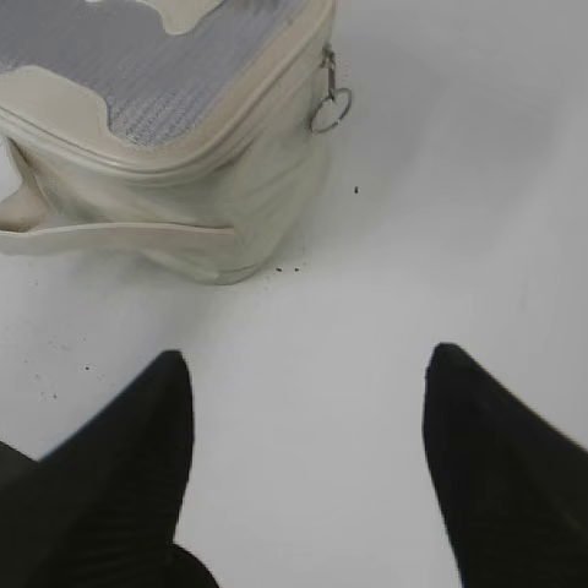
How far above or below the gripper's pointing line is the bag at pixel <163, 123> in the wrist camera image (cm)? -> up: 2.4 centimeters
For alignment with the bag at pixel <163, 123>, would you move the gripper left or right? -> left
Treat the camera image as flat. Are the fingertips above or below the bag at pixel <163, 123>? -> below
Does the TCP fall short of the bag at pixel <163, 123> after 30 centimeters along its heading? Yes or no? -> no
